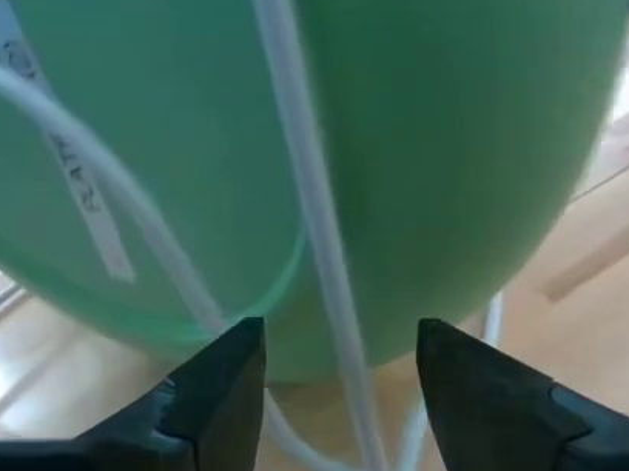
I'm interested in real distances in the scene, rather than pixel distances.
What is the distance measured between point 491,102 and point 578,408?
0.050m

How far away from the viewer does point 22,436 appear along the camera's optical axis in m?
0.196

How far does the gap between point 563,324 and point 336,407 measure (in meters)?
0.102

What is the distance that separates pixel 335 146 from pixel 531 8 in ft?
0.124

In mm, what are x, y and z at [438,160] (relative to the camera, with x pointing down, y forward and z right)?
(-13, 92, 22)

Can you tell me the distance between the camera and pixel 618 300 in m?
0.217

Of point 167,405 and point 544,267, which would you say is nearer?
point 167,405

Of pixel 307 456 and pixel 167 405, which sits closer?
pixel 167 405

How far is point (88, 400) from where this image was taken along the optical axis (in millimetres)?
207

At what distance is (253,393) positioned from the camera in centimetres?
8.7

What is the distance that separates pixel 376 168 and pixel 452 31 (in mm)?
26

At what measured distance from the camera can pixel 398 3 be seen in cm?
7.7

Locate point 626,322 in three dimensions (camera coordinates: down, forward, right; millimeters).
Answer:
(36, 207, 128)

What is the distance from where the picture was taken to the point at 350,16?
0.078m

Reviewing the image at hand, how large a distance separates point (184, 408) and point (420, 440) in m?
0.134

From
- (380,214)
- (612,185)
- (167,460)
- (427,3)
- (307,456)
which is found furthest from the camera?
(612,185)

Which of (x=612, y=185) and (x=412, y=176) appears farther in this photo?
(x=612, y=185)

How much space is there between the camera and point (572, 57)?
89mm

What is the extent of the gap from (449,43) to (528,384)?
2.11 inches

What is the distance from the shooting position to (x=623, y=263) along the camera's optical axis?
23.5cm

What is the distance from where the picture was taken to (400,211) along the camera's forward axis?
0.099 m

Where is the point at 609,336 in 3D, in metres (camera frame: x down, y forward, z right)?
(0.041, 0.202, 0.118)

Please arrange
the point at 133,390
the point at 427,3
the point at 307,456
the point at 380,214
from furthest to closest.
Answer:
the point at 133,390 > the point at 307,456 > the point at 380,214 > the point at 427,3
